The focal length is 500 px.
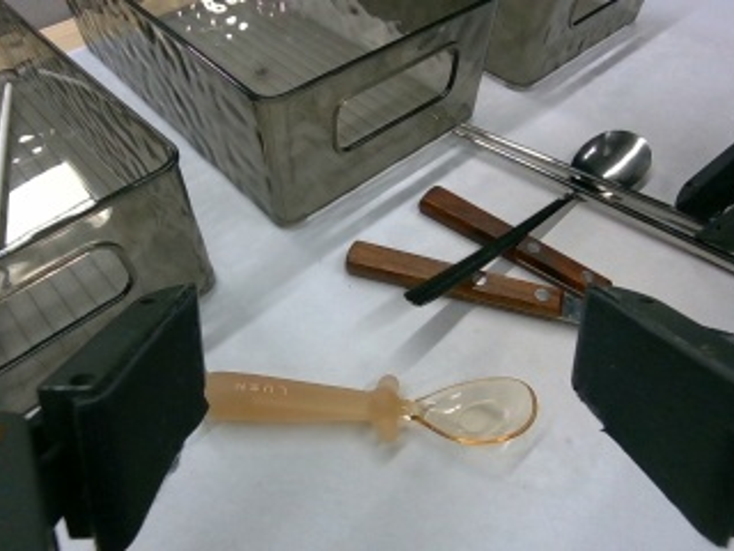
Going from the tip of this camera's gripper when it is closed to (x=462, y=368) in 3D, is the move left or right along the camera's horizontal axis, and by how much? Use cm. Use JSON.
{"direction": "right", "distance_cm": 3.4}

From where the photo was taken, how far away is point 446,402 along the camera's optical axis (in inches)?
7.83

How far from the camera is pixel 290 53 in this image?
35.4 centimetres

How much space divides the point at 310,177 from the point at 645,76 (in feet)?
0.852

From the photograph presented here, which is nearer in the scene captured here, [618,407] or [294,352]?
[618,407]

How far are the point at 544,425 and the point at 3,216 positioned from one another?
281mm

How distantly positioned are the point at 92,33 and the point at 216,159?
0.154 m

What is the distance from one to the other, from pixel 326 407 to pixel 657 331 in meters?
0.132

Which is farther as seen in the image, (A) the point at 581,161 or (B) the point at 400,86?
(B) the point at 400,86

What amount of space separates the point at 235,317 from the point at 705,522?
18.6cm

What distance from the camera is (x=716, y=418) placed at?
6.8 centimetres

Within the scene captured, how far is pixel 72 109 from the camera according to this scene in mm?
259

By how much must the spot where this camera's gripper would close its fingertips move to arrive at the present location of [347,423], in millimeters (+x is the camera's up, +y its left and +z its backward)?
(-50, 14, -80)

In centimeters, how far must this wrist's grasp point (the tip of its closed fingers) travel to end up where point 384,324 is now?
10.9

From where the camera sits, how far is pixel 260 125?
0.676 feet

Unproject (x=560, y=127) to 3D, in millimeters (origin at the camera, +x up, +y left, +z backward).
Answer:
(91, -119, -310)

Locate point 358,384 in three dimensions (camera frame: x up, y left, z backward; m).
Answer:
(-0.045, 0.003, -0.204)

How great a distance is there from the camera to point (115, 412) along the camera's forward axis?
0.063 metres

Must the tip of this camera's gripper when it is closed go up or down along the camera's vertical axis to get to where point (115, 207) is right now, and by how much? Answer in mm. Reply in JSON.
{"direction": "up", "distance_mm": 30}

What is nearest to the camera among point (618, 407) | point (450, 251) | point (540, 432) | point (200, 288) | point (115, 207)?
point (618, 407)

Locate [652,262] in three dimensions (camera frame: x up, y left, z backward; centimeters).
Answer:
(0.6, -13.9, -24.5)

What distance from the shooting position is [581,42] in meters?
0.348

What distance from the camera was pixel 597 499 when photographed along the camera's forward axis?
179mm

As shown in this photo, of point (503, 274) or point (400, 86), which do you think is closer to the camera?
point (503, 274)

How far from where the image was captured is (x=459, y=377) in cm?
20.7

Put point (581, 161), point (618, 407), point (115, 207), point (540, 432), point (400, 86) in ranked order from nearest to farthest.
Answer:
point (618, 407), point (115, 207), point (540, 432), point (581, 161), point (400, 86)
